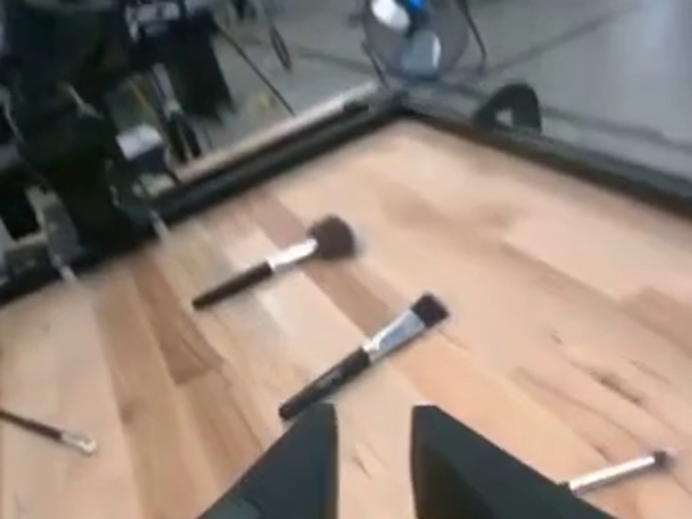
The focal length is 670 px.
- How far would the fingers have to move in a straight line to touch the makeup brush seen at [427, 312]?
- ~34.8 cm
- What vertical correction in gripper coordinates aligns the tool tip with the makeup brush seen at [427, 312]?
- down 10.2 cm
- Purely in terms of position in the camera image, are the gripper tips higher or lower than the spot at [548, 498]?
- higher
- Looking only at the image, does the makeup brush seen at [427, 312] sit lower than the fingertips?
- no
